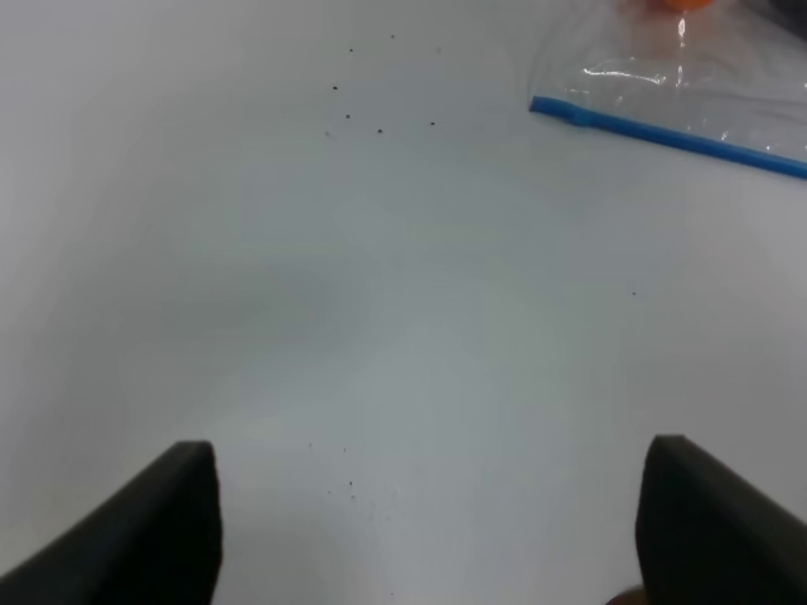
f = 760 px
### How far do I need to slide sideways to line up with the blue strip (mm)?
88 millimetres to the right

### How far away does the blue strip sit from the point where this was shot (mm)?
499 millimetres

